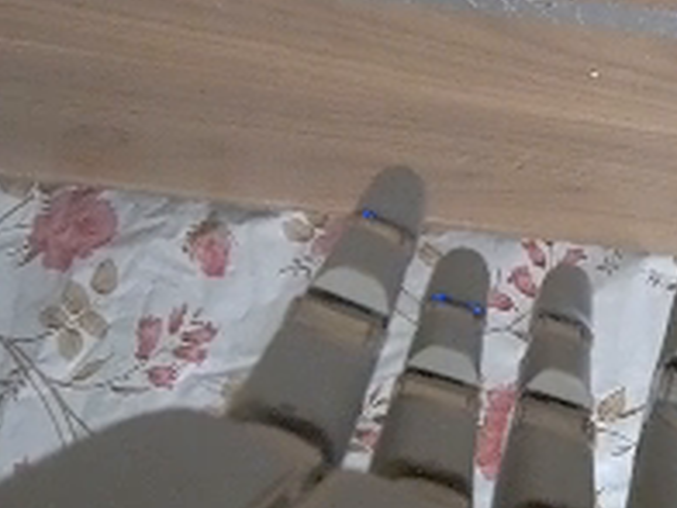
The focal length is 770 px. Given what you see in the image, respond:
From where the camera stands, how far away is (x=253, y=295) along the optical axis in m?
0.652

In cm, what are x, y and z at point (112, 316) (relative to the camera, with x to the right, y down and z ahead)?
(-15.1, 4.6, 65.9)

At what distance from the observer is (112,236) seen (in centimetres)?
67.9

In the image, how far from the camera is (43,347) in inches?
25.81

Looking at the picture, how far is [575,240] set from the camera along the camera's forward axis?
59.6 centimetres

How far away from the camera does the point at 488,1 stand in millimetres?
389

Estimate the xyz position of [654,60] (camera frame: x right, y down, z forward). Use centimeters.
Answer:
(16.3, -9.8, 39.0)

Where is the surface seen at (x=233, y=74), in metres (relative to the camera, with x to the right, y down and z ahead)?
(-0.051, -0.092, 0.501)

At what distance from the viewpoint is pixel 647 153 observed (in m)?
0.464

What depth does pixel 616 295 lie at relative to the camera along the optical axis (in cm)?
58.6

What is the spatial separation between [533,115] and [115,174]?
1.062 feet

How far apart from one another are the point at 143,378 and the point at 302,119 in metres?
0.229

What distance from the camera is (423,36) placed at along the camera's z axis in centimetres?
42.6

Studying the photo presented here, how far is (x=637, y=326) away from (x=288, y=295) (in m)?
0.273

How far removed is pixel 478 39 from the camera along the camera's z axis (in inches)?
16.37

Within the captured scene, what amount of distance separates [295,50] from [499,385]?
26.2 cm
